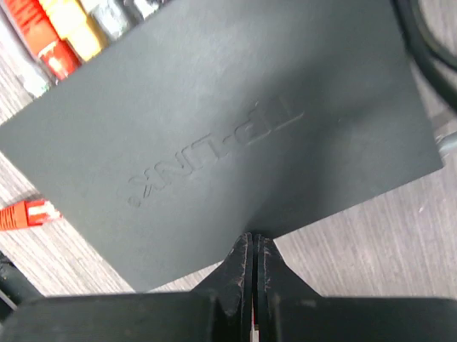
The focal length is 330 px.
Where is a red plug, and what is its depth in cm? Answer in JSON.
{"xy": [25, 214], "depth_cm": 16.9}
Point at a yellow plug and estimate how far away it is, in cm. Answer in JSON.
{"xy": [76, 27], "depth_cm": 12.2}
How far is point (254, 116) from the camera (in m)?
0.126
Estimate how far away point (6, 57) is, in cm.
14.5
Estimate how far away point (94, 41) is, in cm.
12.4
